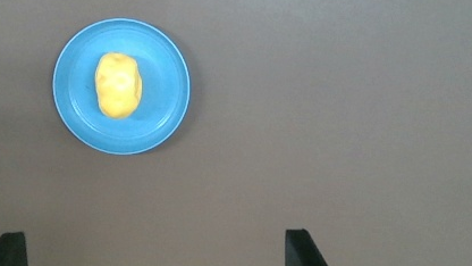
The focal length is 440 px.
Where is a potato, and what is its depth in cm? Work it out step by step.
Location: (118, 84)
Edges: (118, 52), (118, 118)
Span in pixels = 118 - 52 = 66 px
True span: about 9.2 cm
Depth = focal length * true span / span in pixels = 440 * 9.2 / 66 = 61.3 cm
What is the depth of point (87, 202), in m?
0.69
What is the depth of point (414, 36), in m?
0.64
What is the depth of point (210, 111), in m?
0.66
